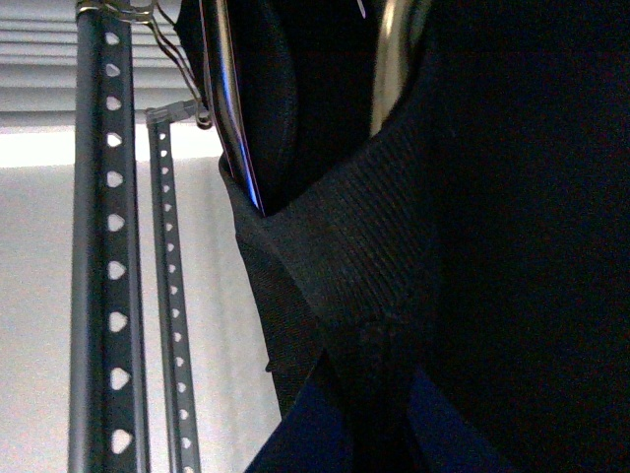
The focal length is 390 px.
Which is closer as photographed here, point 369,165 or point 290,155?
point 369,165

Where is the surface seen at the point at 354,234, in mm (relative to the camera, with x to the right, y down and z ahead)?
(6, -1, 63)

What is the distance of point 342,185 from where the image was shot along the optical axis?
0.062 meters

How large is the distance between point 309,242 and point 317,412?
28 millimetres

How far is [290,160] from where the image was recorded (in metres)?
0.127

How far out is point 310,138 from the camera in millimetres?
128

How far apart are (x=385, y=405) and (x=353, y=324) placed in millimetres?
15

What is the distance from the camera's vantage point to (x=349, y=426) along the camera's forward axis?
61 mm

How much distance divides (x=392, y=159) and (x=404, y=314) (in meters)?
0.025

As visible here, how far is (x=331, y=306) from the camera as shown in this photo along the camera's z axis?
67 millimetres

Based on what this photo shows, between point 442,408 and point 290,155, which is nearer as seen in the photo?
point 442,408

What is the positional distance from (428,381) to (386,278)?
0.021 meters

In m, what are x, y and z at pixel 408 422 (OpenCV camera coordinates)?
(0.015, 0.029, 0.063)

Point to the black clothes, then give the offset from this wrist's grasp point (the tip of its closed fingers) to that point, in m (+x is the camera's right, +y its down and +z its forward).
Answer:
(375, 296), offset (-0.001, -0.010, -0.039)

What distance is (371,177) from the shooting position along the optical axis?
0.201 ft

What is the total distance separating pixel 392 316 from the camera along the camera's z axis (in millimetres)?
64

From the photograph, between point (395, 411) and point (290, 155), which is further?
point (290, 155)

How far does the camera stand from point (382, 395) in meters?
0.066
